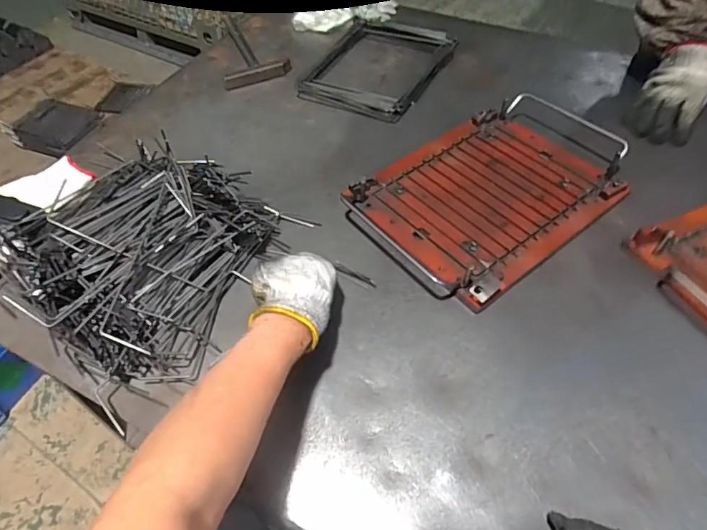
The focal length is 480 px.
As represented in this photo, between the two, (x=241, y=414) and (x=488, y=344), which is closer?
(x=241, y=414)

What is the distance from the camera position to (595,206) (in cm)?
63.8

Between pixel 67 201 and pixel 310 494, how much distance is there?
1.584ft

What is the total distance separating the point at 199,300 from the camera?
55.0 centimetres

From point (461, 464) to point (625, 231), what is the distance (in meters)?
0.37

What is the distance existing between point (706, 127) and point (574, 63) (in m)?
0.28

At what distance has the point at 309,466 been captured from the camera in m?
0.45

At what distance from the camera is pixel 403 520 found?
42.5 cm

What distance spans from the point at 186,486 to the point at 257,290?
0.759 ft

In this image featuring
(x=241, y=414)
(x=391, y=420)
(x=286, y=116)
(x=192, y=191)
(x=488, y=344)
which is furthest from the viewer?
(x=286, y=116)

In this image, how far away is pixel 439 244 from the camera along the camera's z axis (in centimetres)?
59.9

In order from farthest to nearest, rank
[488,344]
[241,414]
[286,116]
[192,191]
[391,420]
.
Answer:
[286,116], [192,191], [488,344], [391,420], [241,414]

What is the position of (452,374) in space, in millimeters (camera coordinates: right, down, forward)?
(103, 115, 506)

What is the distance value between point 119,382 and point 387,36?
0.78m

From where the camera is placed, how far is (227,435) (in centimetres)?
30.5

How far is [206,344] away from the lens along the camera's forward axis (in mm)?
520

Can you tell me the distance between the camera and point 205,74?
2.807ft

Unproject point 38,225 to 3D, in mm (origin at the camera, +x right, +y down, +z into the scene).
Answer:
(-394, -49, 579)

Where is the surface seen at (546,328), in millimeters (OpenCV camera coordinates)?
(207, 69, 527)

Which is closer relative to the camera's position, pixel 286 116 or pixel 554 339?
pixel 554 339

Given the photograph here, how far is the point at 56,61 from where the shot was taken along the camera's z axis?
1948mm

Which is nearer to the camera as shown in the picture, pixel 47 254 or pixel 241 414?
pixel 241 414

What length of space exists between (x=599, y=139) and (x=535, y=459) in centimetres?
46.3
